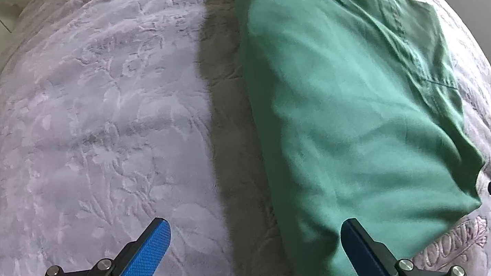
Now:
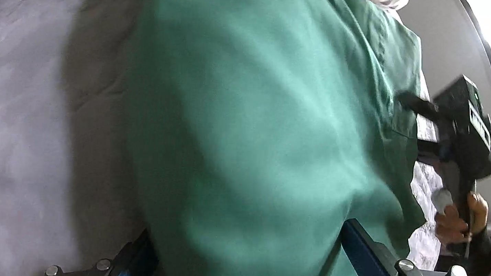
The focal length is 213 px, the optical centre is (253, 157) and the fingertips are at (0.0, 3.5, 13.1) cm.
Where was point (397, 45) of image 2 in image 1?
[412, 16]
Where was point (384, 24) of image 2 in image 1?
[395, 5]
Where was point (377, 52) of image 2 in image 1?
[394, 26]
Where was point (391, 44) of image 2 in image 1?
[407, 17]
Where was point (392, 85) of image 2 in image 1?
[418, 46]
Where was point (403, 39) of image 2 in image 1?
[418, 10]
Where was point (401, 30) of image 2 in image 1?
[413, 4]
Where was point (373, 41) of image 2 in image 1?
[388, 19]
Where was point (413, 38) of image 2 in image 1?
[428, 7]
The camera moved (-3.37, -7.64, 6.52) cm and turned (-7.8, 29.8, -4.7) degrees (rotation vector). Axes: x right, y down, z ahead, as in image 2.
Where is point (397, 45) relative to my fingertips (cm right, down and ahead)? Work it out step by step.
Same point in image 1: (412, 16)
Lens distortion: too large to triangulate
Depth by eye ≈ 15.7 cm
Right of the camera ≈ 14.6 cm
Down from the camera ≈ -11.4 cm
Offset = (right, down, depth) - fingertips = (14.6, -11.4, 15.7) - (0.0, 3.5, 13.1) = (14.6, -14.9, 2.6) cm
If I closed now, would that point be between the fingertips? no
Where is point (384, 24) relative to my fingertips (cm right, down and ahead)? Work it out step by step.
Same point in image 1: (395, 5)
Lens distortion: too large to triangulate
Depth by eye ≈ 14.5 cm
Right of the camera ≈ 12.5 cm
Down from the camera ≈ -12.7 cm
Offset = (right, down, depth) - fingertips = (12.5, -12.7, 14.5) - (0.0, 3.5, 13.1) = (12.5, -16.2, 1.4) cm
If I closed now, would that point be between the fingertips? no
